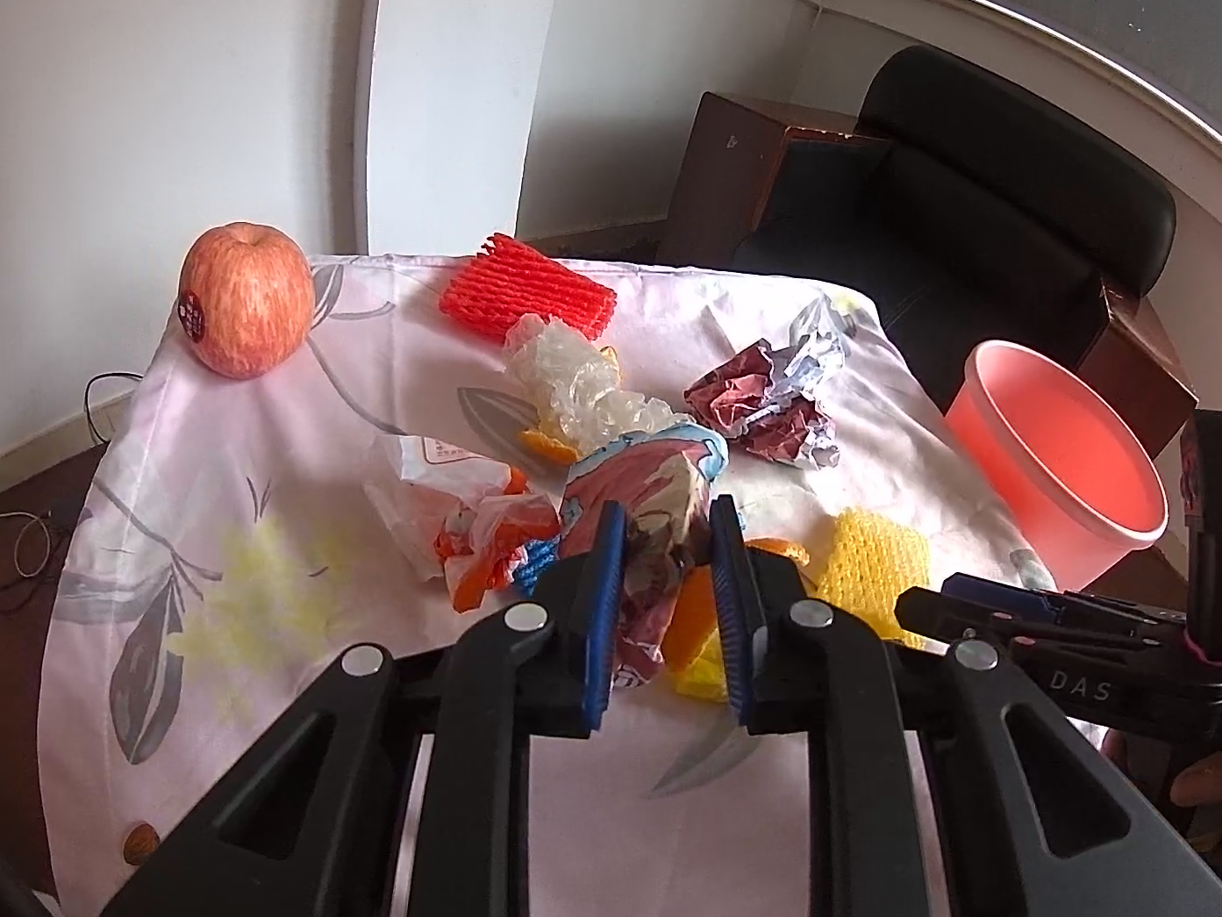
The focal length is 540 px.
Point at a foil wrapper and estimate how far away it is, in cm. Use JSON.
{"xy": [759, 399], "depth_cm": 28.6}
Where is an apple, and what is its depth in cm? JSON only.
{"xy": [246, 281], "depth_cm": 19.7}
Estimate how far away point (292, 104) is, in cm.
57.6
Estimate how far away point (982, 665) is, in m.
0.06
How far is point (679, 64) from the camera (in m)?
1.18
